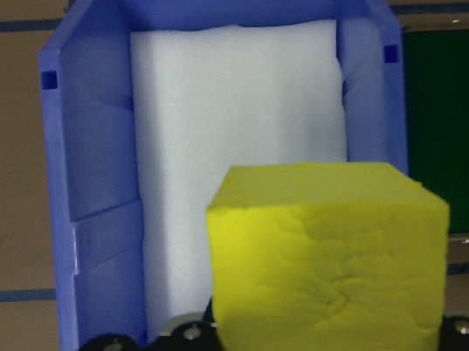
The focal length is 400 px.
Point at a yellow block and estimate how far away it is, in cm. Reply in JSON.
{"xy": [328, 251], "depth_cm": 9.4}
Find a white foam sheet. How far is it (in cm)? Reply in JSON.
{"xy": [228, 95], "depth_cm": 32.8}
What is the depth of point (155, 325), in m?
0.322
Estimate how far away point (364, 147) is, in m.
0.277
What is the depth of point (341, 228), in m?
0.093
